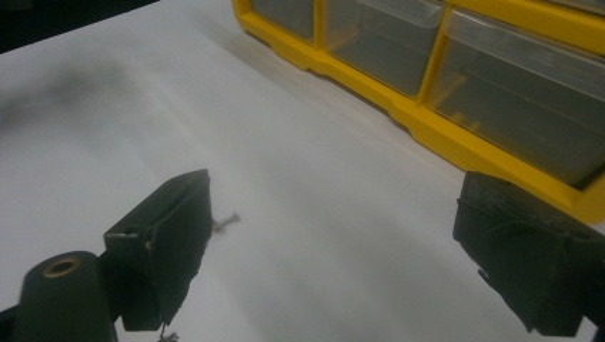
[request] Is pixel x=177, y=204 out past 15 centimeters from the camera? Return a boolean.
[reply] false
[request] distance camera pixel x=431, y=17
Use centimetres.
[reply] approx. 19.5 centimeters
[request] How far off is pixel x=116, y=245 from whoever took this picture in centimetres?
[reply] approx. 6.1 centimeters
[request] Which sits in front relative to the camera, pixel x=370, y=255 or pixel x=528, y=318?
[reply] pixel x=528, y=318
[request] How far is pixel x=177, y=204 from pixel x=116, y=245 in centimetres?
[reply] approx. 1.6 centimeters
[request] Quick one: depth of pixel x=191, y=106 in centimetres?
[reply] approx. 30.8 centimeters
